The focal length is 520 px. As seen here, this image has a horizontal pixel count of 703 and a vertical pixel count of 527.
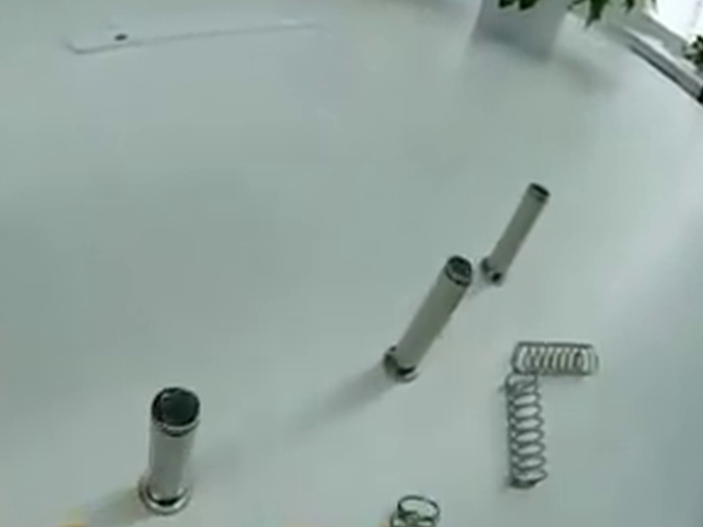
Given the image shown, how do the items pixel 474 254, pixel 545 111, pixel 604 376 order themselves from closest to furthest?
pixel 604 376 < pixel 474 254 < pixel 545 111

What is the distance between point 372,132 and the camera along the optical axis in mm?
365

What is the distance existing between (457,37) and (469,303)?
54.2cm

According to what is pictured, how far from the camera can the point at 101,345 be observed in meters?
0.177

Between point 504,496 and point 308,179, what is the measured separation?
198mm

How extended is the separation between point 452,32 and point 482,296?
554 millimetres

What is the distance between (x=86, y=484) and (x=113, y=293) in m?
0.085

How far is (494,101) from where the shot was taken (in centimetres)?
51.1

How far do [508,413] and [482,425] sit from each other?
1.8 centimetres

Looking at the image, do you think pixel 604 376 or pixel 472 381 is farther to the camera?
pixel 604 376

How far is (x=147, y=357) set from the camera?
181mm

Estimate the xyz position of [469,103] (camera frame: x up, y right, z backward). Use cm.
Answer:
(15.2, 12.2, -48.0)

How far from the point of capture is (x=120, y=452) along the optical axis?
5.92 inches

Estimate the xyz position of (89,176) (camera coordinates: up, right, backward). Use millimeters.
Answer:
(48, -136, -245)

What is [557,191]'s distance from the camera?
399mm

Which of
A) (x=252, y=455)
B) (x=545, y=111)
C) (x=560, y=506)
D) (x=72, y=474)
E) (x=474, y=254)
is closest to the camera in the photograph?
(x=72, y=474)

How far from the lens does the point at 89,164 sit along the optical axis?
0.253 metres

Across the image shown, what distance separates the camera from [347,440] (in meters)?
0.184

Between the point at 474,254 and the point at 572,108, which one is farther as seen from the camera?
the point at 572,108

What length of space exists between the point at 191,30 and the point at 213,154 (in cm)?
22.3

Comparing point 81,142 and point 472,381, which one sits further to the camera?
point 81,142

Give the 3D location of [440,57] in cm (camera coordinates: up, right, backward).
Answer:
(23.8, 11.7, -57.1)

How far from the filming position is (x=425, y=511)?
17.4cm
